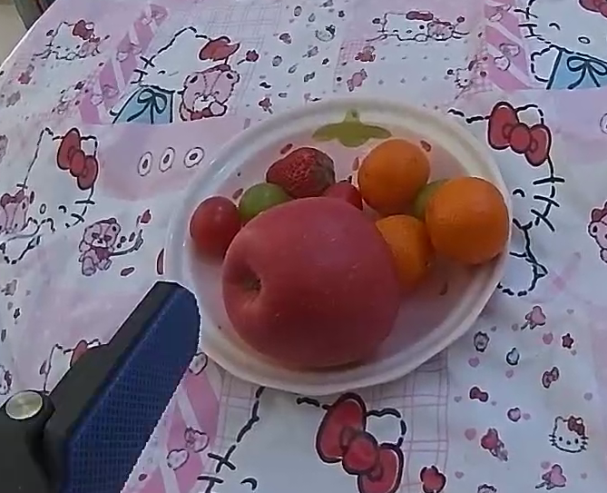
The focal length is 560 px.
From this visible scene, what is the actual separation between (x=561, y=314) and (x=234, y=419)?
17.2cm

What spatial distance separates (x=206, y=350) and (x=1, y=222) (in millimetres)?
237

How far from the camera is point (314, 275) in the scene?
0.780 feet

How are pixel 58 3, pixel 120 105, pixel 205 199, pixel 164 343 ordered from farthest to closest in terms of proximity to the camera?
pixel 58 3
pixel 120 105
pixel 205 199
pixel 164 343

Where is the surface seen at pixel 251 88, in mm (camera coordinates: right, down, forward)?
(-41, -117, 411)

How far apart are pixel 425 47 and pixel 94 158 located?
10.56 inches

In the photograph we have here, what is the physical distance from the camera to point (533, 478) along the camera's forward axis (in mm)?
211

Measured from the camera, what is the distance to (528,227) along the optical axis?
0.294m

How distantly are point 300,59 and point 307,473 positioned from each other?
0.307m

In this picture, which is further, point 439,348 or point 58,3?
point 58,3

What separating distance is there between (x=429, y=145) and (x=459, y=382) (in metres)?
0.153

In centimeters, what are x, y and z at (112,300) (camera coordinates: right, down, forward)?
(-11.8, 3.7, 33.1)

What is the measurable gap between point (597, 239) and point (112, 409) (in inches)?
10.60

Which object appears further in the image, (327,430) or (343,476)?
(327,430)

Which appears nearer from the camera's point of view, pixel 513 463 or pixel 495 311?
pixel 513 463

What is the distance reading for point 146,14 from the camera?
500 millimetres

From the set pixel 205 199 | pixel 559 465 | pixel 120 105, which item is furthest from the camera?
pixel 120 105

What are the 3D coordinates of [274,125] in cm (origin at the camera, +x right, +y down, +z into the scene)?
(-2.0, -8.0, 37.1)

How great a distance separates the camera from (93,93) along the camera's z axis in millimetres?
436

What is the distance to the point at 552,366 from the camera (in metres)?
0.241

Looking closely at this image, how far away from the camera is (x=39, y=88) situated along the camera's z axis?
463 mm

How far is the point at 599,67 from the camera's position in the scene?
1.048 feet

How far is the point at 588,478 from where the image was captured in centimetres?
20.1
